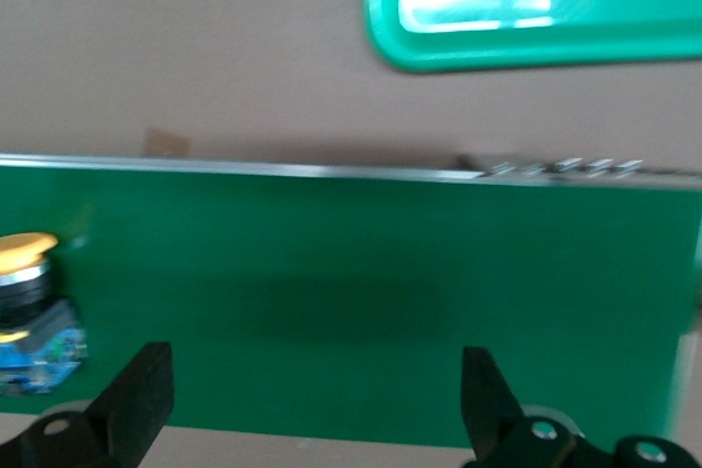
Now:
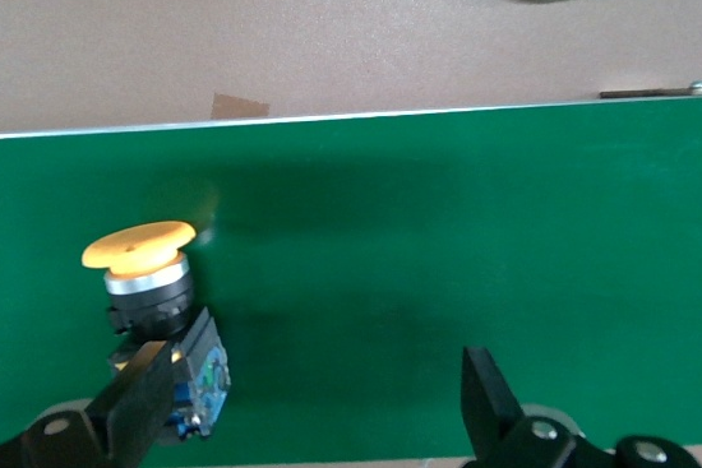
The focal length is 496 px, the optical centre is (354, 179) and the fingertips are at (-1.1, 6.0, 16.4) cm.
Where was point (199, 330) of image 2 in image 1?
[52, 315]
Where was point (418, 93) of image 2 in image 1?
[313, 139]
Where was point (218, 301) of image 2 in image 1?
[80, 294]
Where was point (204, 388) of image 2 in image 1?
[49, 358]
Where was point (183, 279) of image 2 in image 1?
[39, 278]
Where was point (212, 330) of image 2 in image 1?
[68, 316]
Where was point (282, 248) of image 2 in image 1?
[149, 260]
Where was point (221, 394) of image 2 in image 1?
[72, 364]
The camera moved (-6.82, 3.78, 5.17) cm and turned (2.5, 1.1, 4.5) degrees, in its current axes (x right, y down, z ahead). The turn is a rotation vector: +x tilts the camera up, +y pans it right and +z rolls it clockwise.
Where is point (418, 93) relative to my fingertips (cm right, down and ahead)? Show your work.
Match in image 1: (313, 139)
Lens distortion: small
Without the rotation = (313, 139) rotated by (-2.5, -1.1, -4.5) degrees = (301, 164)
Disparity in x = 301 - 418 = -117 px
Pixels from centre = 301 - 354 = -53 px
Depth = (focal length * move right - pixels from centre * move ahead) / disparity = (496 * (-6.82) - (-53) * 5.17) / (-117) = (-3382.72 - (-274.01)) / (-117) = -3108.71 / (-117) = 26.6 cm
Right of the camera = (x - centre x) * depth / focal length = (418 - 354) * 26.6 / 496 = 3.4 cm
Down from the camera = (y - centre y) * depth / focal length = (93 - 179) * 26.6 / 496 = -4.6 cm
Offset = (right, down, depth) - fingertips = (3.4, -4.6, 26.6) - (-1.1, 6.0, 16.4) = (4.5, -10.6, 10.2) cm
Would the fingertips close on that exact spot? no
